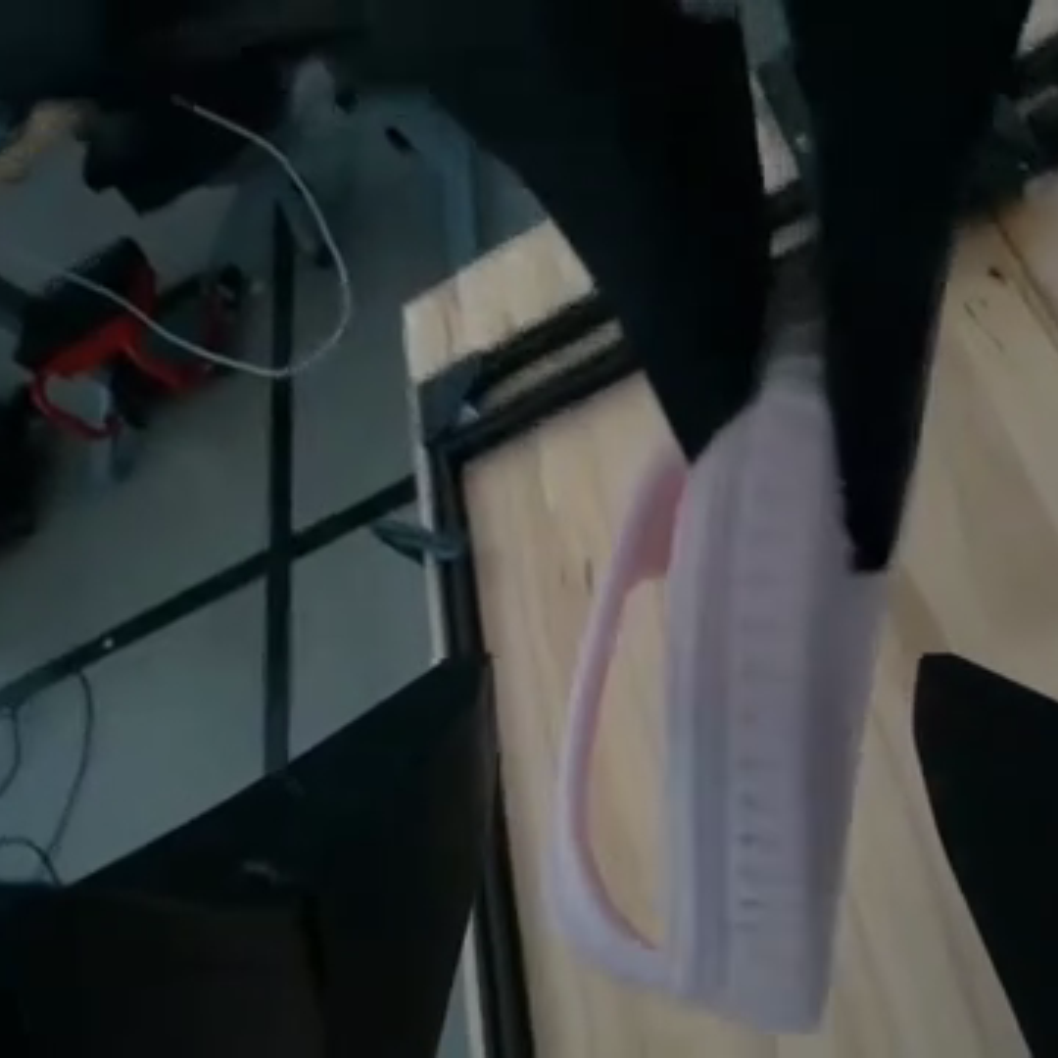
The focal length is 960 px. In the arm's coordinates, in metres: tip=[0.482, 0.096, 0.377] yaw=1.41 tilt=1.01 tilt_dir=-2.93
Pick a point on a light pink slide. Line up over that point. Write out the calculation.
Light pink slide: pixel (750, 677)
Where the gripper would land: (711, 703)
Gap right in the picture ≈ 0.005 m
Gap up in the picture ≈ 0.003 m
Picture right, in the arm's axes = (cos(yaw), sin(yaw)) = (cos(1.41), sin(1.41)) = (0.160, 0.987)
Picture up, in the arm's axes = (-sin(yaw), cos(yaw)) = (-0.987, 0.160)
Move = gap right * picture right + gap up * picture up = 0.005 * (0.160, 0.987) + 0.003 * (-0.987, 0.160) = (-0.002, 0.005) m
Target = tip + move = (0.482, 0.096) + (-0.002, 0.005) = (0.480, 0.101) m
Distance to move = sqrt((-0.002)^2 + 0.005^2) = 0.005 m
Lined up to begin with (within 0.02 m)? 0.005 < 0.02, so yes
